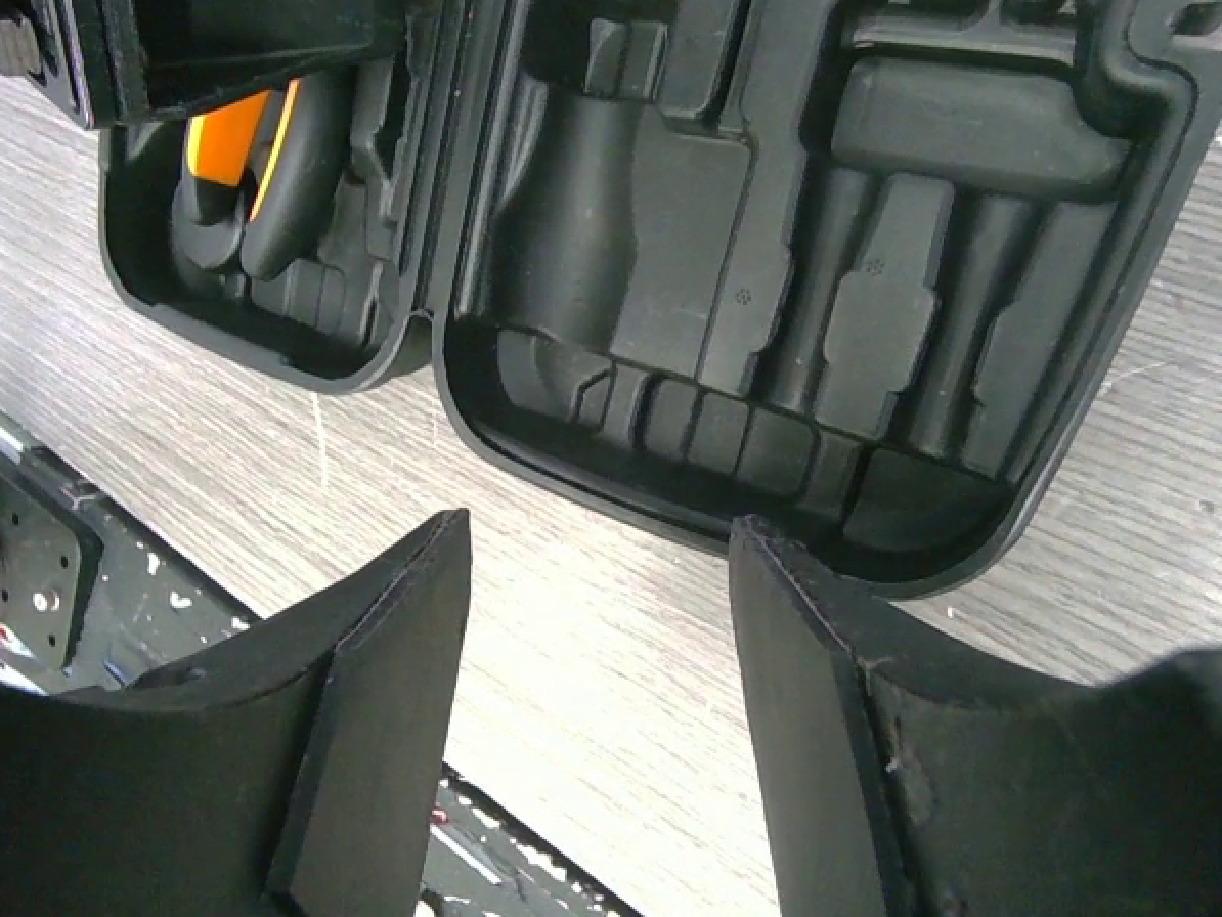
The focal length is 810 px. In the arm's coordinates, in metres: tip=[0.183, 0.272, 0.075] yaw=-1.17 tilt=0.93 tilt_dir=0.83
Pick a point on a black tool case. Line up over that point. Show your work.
Black tool case: at (776, 226)
Spot straight below the gripper: (660, 511)
Offset right in the picture ≈ 0.022 m
Offset up in the picture ≈ 0.060 m
Picture right, in the arm's axes = (cos(yaw), sin(yaw)) = (cos(-1.17), sin(-1.17)) = (0.390, -0.921)
Picture up, in the arm's axes = (-sin(yaw), cos(yaw)) = (0.921, 0.390)
Move = offset right · picture right + offset up · picture up = 0.022 · (0.390, -0.921) + 0.060 · (0.921, 0.390) = (0.064, 0.003) m
Target = tip + move = (0.183, 0.272) + (0.064, 0.003) = (0.247, 0.275) m
Length of the move = √(0.064² + 0.003²) = 0.064 m
Lined up already (within 0.02 m)? 0.064 ≥ 0.02, so no
